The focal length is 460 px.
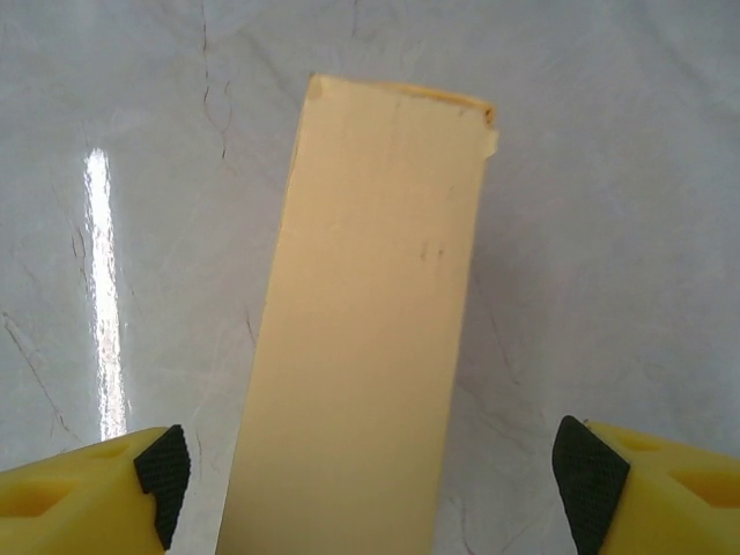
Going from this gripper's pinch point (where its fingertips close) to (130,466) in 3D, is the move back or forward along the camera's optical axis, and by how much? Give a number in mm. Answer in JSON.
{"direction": "back", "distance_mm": 19}

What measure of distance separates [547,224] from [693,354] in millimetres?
91

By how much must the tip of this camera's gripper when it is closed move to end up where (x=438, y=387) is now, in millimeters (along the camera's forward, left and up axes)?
(0, -14, 13)

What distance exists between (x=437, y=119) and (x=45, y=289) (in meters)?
0.171

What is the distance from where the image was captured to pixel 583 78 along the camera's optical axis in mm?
220

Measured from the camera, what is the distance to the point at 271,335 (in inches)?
3.60

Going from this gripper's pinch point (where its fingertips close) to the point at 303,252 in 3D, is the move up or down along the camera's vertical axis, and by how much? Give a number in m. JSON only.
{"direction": "up", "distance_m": 0.041}

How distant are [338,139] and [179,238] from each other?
0.385 feet

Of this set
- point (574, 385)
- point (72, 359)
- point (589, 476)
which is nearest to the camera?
point (589, 476)

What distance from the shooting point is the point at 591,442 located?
0.260ft

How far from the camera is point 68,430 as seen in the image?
0.176 metres

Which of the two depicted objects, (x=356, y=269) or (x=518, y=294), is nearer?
(x=356, y=269)

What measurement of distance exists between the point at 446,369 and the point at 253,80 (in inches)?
6.55

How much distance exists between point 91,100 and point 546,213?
0.207 meters

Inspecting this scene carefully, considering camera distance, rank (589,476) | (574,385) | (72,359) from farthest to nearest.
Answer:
1. (574,385)
2. (72,359)
3. (589,476)

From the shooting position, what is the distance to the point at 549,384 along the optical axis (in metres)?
0.199

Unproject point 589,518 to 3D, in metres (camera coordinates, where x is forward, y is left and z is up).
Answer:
(0.081, -0.040, -0.043)

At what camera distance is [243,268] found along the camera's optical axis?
191mm

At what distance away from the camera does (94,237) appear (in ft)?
0.610

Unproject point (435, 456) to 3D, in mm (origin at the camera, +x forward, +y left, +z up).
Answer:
(91, -14, -36)

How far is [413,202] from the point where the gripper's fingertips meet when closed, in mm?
52

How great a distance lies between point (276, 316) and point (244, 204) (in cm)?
11.5

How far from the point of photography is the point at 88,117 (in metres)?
0.192

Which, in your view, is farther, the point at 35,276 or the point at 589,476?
the point at 35,276

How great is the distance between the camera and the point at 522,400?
19.7 centimetres

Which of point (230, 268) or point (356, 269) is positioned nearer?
point (356, 269)

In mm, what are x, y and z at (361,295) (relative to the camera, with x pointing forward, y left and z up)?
(94, 1, -3)
